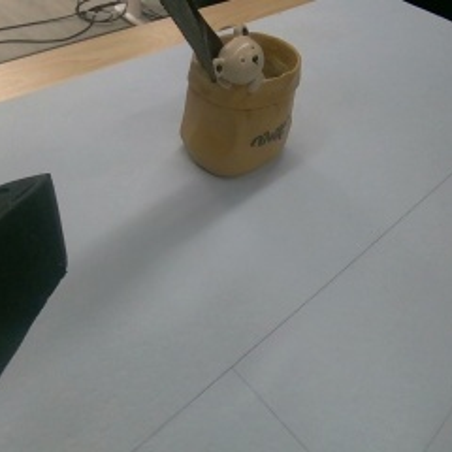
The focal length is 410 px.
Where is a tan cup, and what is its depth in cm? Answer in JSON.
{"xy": [236, 119], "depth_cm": 27.0}
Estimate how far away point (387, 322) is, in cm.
24.1
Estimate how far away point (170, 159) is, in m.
0.32
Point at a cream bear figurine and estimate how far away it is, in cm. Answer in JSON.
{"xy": [240, 61], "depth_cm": 23.5}
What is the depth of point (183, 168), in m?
0.31
